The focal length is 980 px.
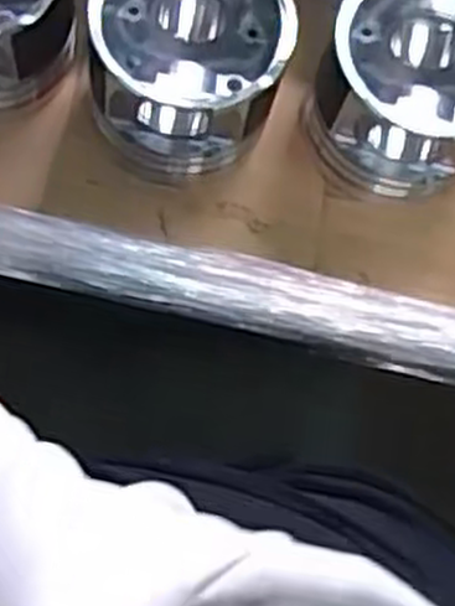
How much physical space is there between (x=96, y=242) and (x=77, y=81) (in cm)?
13.8

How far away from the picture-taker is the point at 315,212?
0.626m

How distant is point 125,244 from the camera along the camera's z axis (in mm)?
551

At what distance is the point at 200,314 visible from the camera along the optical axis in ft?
1.932

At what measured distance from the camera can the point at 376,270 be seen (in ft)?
1.995

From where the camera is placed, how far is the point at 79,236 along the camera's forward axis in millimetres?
550

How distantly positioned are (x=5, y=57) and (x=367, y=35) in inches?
8.53

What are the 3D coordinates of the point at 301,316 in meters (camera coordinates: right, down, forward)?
(0.043, 0.008, 0.574)

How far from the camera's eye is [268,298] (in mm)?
564

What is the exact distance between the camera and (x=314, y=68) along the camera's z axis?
630 millimetres

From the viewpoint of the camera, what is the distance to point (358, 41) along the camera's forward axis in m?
0.596

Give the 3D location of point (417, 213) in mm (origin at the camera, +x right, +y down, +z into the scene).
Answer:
(118, -56, 623)

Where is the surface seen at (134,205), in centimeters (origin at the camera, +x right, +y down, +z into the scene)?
(-5.9, -6.2, 61.0)

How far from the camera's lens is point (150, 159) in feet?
1.933

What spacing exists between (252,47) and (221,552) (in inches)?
15.08
